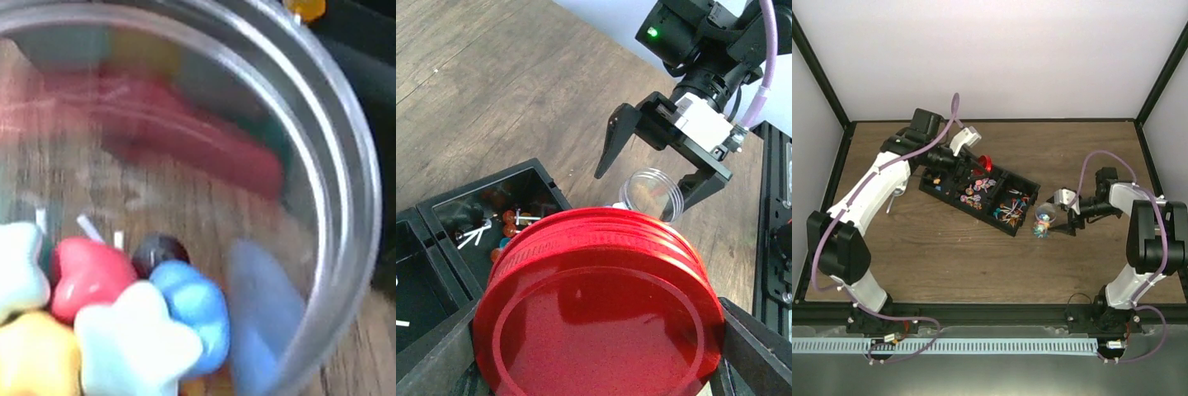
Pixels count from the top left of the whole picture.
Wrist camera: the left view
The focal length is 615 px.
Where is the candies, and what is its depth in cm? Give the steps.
Pixel: (88, 327)
Opposite edges: (76, 319), (183, 376)
Span in the image = sqrt((183 - 76)**2 + (376 - 319)**2) = 121 px
Physical span ~ 2.2 cm
Depth = focal length * physical span / span in the image = 615 * 2.2 / 121 = 11.2 cm
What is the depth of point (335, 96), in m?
0.075
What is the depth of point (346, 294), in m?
0.066
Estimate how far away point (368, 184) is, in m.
0.070
